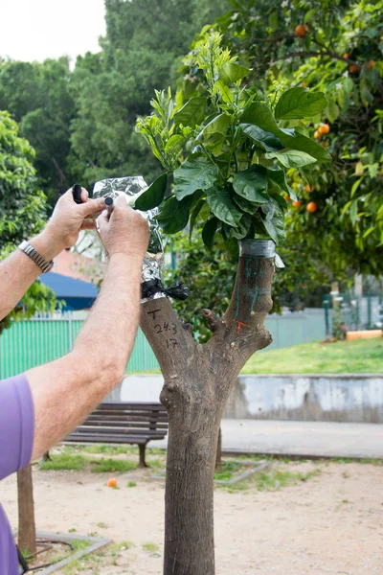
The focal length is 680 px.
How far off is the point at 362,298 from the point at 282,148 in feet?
69.9

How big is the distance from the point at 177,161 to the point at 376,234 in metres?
3.43

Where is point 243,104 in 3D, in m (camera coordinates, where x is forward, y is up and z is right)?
(2.26, 0.60, 0.17)

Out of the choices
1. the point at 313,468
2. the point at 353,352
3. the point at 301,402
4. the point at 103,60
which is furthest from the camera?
the point at 103,60

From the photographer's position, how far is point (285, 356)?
1720 centimetres

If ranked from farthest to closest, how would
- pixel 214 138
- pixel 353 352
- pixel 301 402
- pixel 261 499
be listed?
pixel 353 352 > pixel 301 402 > pixel 261 499 > pixel 214 138

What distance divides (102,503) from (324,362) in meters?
9.24

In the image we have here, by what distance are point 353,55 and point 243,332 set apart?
430cm

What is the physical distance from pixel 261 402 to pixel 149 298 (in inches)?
384

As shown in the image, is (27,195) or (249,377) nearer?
(27,195)

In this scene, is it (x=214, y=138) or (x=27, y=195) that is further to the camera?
(x=27, y=195)

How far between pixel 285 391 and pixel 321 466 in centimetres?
360

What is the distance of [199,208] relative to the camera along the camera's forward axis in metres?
2.41

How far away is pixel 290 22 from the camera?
599 centimetres

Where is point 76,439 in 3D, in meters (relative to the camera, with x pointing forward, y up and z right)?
(8.79, -1.95, -1.48)

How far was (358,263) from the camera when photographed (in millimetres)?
7148

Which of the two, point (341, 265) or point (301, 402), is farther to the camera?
point (301, 402)

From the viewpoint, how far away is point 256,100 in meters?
2.35

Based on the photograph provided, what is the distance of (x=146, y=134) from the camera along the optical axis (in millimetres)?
2312

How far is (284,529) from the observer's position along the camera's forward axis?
557 centimetres

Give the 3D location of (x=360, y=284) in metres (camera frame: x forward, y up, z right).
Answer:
(26.12, 0.13, 6.46)

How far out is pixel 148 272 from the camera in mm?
2447

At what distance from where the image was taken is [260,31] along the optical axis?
6.12m
